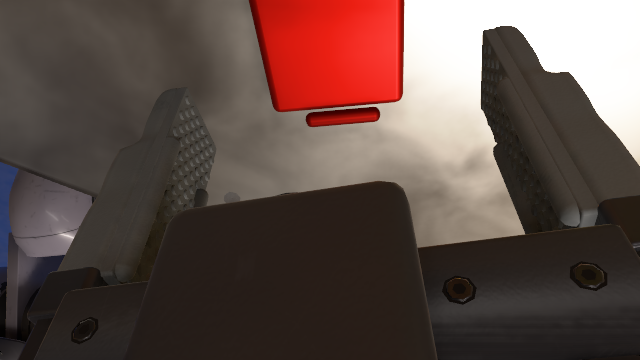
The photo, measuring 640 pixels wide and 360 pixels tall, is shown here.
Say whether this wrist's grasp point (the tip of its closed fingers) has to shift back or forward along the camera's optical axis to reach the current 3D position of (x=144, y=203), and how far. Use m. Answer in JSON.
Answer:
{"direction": "back", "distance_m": 0.041}

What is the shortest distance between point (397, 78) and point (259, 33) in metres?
0.06

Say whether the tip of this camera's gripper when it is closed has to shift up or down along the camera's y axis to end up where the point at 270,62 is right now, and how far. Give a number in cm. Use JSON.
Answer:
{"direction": "up", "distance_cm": 2.1}

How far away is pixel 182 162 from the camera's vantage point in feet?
0.46

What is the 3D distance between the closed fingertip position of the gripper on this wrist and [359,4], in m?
0.04

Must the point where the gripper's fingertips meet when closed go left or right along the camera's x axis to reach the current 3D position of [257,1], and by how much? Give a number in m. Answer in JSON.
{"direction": "left", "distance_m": 0.029}

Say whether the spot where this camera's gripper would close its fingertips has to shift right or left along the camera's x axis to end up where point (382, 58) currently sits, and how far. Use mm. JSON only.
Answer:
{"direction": "right", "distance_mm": 21}

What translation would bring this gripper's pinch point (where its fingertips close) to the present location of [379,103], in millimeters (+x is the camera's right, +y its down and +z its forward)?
(22, -6, 54)

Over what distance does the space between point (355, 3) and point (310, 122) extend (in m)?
0.06

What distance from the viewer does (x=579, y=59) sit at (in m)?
0.21

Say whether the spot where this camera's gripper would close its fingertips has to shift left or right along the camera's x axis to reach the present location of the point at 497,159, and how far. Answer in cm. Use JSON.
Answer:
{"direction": "right", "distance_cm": 4.6}

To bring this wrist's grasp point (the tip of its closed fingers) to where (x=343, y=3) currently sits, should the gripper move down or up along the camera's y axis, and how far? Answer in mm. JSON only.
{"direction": "up", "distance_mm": 38}

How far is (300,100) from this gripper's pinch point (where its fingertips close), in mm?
54

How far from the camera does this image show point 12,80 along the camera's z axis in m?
0.22

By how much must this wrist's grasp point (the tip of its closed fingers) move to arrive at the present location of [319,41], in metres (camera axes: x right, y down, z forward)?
(-0.005, -0.027, 0.031)

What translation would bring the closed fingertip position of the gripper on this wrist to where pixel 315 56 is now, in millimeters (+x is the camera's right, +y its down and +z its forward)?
(-7, -23, 36)

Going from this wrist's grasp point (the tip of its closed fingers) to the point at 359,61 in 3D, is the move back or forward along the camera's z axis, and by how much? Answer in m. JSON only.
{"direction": "forward", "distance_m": 0.037}

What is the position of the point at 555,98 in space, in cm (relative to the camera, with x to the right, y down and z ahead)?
(5.5, -1.9, 10.8)

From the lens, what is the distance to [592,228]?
0.07 metres

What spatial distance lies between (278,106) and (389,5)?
0.07m
